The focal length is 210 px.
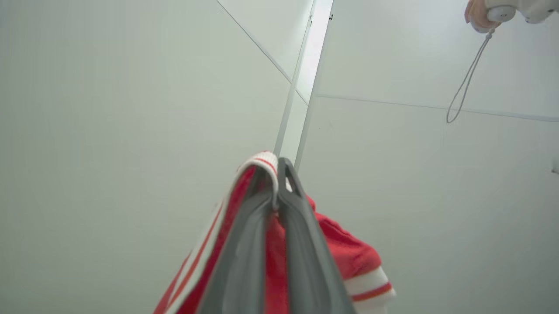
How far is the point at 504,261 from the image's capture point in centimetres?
59.8

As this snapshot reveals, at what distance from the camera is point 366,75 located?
0.84 metres

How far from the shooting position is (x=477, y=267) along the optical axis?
24.24 inches

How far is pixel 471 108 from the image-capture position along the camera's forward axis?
0.69m

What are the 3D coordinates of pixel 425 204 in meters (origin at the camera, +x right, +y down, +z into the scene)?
(0.487, 0.177, 0.695)

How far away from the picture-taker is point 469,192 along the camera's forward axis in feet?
2.16

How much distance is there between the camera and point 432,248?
664 mm

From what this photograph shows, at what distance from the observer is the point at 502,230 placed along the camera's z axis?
611 mm

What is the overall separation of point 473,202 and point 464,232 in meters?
0.10

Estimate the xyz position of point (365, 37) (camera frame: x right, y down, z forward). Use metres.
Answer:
(0.352, -0.463, 0.853)

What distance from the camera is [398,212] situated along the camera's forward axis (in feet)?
2.36

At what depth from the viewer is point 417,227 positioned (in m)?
0.69

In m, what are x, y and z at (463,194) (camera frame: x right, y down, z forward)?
(0.591, 0.139, 0.663)
